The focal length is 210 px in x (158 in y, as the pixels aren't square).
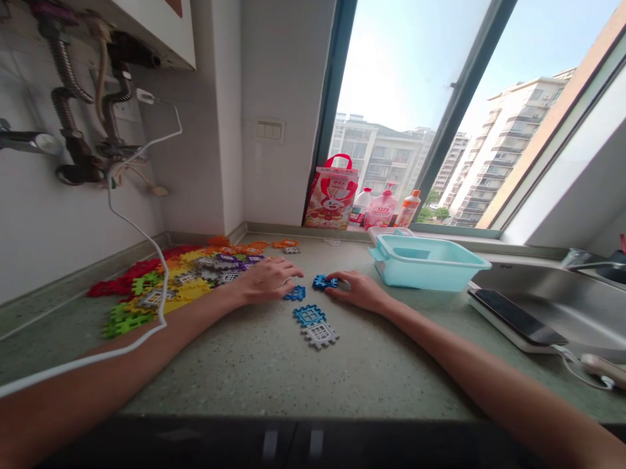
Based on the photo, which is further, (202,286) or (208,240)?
(208,240)

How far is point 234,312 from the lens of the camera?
0.387 meters

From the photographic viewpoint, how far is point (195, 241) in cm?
62.2

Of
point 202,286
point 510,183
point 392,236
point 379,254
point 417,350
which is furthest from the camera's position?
point 510,183

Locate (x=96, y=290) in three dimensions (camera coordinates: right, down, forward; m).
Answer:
(-0.419, 0.143, 0.409)

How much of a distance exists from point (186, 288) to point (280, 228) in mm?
456

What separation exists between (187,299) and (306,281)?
242mm

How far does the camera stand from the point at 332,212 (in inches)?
29.30

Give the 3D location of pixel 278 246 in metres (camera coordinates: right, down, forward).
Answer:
(-0.111, 0.050, 0.678)

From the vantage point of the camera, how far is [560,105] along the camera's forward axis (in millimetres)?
727

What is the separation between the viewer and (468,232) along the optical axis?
98.6 cm

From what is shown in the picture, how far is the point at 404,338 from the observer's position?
1.185 feet

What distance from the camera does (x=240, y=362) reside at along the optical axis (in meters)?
0.298

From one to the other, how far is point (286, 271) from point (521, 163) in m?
1.186

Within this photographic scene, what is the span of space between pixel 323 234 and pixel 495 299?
548 mm

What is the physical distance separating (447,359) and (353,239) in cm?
54.6

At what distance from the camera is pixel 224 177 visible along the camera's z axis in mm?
538

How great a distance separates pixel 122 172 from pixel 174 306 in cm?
36.5

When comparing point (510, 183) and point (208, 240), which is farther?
point (510, 183)

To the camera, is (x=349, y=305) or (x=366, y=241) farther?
(x=366, y=241)

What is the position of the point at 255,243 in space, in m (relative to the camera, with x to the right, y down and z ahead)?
(-0.186, 0.040, 0.679)

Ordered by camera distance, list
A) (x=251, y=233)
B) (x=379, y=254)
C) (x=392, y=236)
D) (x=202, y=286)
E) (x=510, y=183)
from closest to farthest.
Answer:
(x=202, y=286) < (x=379, y=254) < (x=392, y=236) < (x=251, y=233) < (x=510, y=183)

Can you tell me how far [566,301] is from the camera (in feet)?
2.382
